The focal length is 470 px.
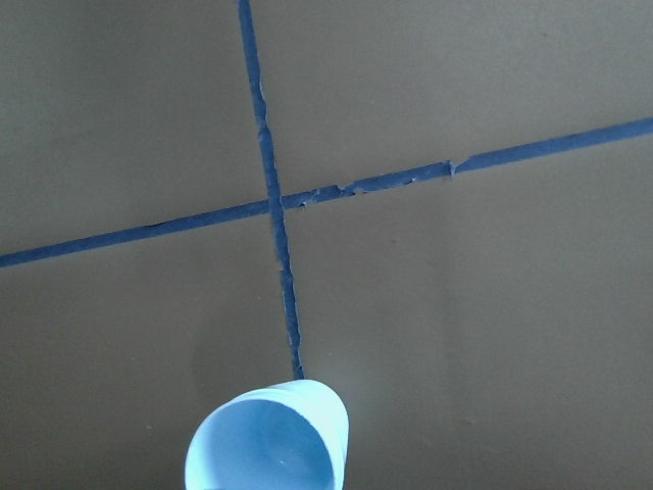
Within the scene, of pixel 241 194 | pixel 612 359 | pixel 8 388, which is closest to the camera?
pixel 612 359

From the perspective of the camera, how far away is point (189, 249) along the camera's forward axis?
13.89 inches

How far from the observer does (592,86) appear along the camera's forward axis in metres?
0.306

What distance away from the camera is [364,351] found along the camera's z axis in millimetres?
321

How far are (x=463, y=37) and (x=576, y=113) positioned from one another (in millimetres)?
91

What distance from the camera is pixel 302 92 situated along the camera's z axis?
34.5cm

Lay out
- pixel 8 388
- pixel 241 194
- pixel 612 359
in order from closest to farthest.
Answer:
pixel 612 359 → pixel 241 194 → pixel 8 388

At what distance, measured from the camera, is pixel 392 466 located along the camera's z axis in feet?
1.023

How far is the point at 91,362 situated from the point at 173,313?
0.078 m

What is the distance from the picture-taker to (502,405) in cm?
30.1

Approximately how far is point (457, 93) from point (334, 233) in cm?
12.8

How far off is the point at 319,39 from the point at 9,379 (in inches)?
14.13

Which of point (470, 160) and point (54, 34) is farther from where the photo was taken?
point (54, 34)

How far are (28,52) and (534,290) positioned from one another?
44.1 centimetres

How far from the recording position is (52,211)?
1.244 ft

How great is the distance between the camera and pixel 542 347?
299mm

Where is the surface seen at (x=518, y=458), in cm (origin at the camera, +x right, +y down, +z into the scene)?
(12.0, 13.6, 29.7)

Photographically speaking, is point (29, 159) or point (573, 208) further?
point (29, 159)

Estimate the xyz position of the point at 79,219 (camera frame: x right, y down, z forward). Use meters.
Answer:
(-0.197, -0.019, 0.374)

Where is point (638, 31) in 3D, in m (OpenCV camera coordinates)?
(0.201, -0.137, 0.303)

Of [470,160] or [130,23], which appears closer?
[470,160]

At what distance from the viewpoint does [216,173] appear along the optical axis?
354mm

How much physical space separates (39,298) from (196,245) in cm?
14.1
